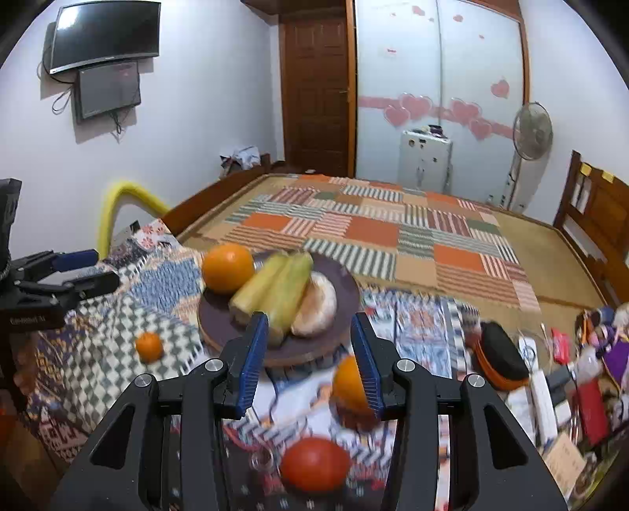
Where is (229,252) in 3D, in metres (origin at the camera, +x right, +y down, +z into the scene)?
(-0.092, -0.010, 0.277)

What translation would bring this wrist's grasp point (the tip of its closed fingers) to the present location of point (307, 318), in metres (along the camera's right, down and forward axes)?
(-0.001, 0.024, 0.119)

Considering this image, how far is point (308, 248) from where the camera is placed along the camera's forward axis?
745 mm

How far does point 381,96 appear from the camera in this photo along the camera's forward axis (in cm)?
158.3

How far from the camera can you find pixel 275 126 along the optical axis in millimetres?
2574

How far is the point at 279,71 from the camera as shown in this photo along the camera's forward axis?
2146mm

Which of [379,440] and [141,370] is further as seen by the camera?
[141,370]

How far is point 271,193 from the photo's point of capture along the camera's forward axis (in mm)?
1139

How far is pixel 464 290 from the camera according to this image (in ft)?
1.841

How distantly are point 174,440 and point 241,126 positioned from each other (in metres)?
2.396

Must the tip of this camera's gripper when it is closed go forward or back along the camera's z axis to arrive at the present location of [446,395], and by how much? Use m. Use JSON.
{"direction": "back", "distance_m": 0.070}

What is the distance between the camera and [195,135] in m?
1.490

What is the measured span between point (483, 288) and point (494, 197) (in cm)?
168.4

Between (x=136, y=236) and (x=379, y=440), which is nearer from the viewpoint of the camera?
(x=379, y=440)

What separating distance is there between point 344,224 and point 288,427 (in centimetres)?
75.2

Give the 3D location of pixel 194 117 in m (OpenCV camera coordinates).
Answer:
(-0.823, -1.047, 1.417)

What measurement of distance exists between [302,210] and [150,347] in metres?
0.821

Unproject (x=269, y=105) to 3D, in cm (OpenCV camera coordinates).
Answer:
(-43.2, -175.7, 232.8)

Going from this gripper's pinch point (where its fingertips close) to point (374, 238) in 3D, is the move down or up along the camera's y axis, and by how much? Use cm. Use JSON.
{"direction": "up", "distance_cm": 11.2}

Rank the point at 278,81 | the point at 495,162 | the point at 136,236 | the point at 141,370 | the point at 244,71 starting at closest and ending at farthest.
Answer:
the point at 141,370 → the point at 136,236 → the point at 495,162 → the point at 244,71 → the point at 278,81

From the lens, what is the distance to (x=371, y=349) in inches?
3.22

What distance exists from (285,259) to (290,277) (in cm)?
5.6

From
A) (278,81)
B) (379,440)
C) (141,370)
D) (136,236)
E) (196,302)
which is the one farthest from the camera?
(278,81)

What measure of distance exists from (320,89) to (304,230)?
219.9cm

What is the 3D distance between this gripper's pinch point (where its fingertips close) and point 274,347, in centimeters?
12.1

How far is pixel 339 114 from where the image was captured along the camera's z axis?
2.265 metres

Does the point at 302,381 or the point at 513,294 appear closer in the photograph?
the point at 302,381
